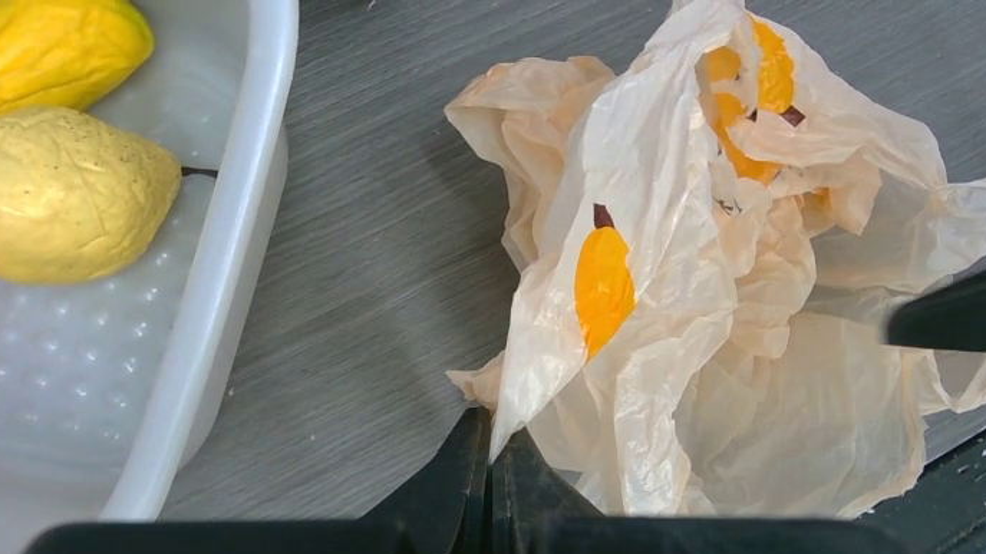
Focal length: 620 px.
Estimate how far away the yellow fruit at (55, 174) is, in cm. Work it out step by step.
Real size ≈ 7.2 cm
Endpoints: (12, 280), (81, 112)
Size in pixels = √((81 − 12)² + (280 − 112)²) = 182 px
Distance = focal length × real size / size in pixels = 620 × 7.2 / 182 = 24.5 cm
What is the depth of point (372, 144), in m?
0.319
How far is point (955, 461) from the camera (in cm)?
36.9
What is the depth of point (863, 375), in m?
0.250
